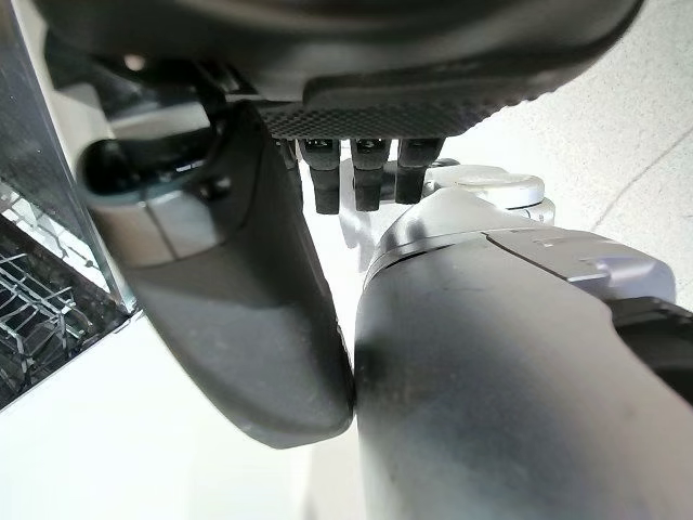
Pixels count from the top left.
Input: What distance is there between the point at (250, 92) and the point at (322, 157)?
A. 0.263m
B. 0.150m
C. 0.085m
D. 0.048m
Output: C
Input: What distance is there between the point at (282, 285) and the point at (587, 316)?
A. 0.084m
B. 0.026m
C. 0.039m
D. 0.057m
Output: D
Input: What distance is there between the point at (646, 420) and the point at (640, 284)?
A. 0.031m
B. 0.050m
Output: B
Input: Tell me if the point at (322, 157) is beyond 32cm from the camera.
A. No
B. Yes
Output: A
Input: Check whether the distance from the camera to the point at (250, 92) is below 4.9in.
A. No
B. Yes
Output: B
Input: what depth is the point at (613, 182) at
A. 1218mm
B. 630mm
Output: B
